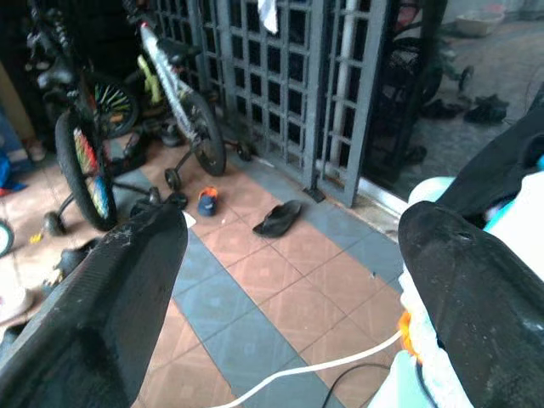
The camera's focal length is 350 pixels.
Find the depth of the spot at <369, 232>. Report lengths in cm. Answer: Close to 119.1 centimeters.
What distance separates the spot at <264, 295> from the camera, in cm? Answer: 102.1 centimeters, roughly.
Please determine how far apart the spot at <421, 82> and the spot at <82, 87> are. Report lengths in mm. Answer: Best guess: 1107 millimeters.
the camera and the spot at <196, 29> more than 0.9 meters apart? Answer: yes
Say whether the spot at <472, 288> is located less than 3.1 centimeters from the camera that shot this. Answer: no
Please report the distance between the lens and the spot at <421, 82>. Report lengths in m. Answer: Estimated at 1.013 meters.
